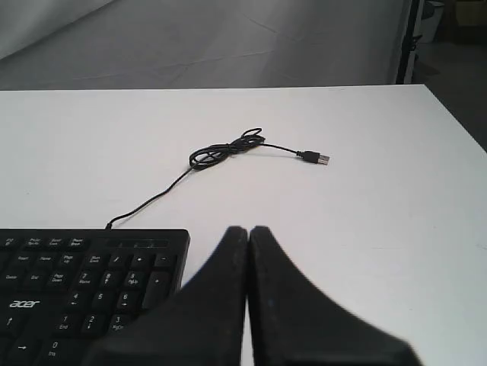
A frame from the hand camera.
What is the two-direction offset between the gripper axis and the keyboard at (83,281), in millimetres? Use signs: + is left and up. (126, -115)
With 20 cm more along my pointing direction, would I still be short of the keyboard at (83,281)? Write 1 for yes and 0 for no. 0
